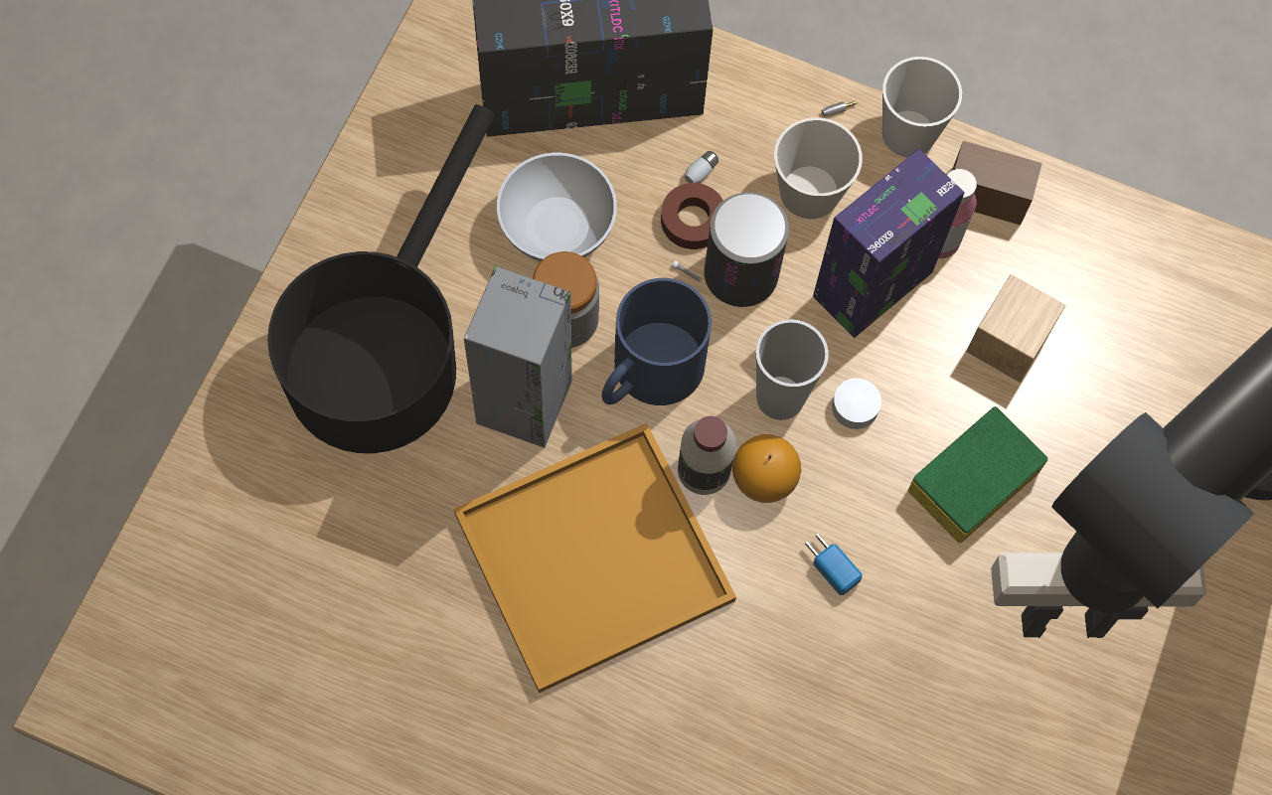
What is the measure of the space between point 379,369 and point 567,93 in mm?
328

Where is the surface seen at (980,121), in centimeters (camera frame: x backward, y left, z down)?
(-276.2, -49.0, -39.2)

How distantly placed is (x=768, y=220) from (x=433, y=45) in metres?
0.43

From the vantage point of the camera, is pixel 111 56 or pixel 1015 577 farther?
pixel 111 56

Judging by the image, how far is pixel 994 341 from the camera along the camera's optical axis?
6.062 ft

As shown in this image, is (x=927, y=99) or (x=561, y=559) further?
(x=927, y=99)

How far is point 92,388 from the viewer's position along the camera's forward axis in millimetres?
2584

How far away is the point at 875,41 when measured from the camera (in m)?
2.81

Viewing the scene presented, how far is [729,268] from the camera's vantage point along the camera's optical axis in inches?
72.20

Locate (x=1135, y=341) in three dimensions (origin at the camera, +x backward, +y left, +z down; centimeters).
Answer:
(-190.9, -49.1, -5.5)

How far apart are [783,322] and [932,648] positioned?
0.33 metres

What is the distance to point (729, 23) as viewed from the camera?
2810 mm

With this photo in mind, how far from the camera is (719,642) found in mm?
1790

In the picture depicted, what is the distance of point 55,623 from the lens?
246.8cm

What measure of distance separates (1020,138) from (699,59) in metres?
1.00

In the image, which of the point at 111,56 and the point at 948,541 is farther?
the point at 111,56

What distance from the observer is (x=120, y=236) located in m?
2.66
